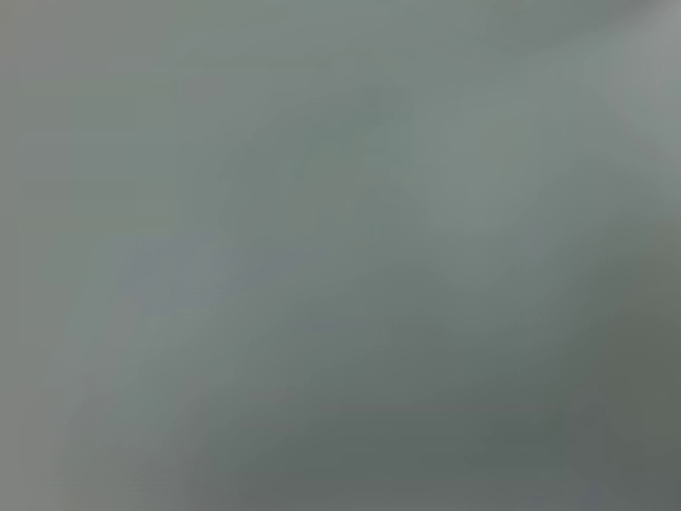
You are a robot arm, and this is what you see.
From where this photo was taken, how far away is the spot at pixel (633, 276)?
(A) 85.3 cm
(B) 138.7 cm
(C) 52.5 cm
(C) 52.5 cm
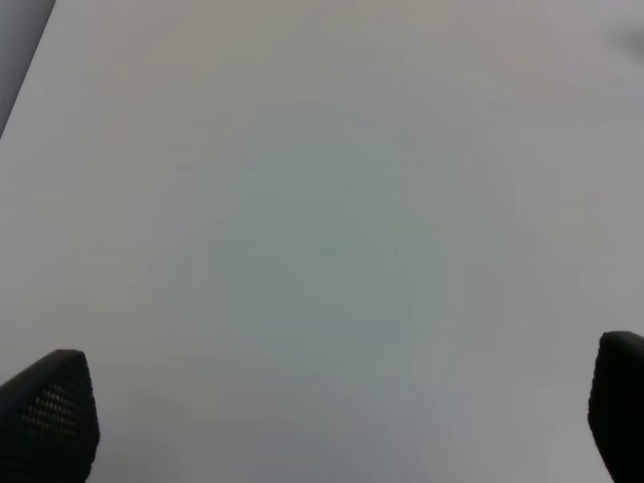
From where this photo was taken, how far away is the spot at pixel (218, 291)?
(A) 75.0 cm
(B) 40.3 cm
(B) 40.3 cm
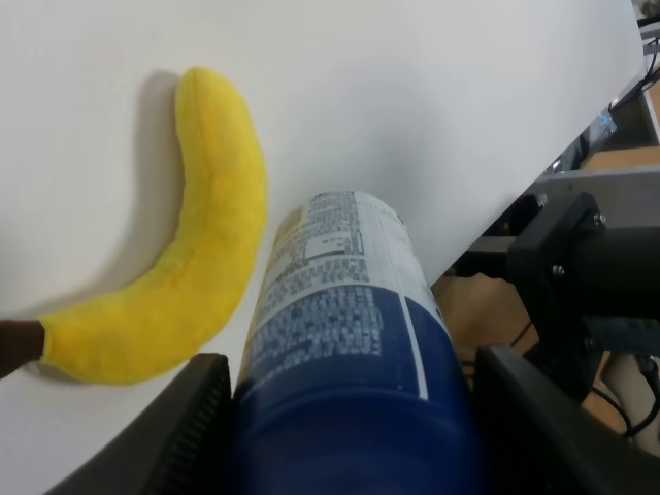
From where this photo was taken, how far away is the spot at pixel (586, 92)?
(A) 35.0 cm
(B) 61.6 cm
(B) 61.6 cm
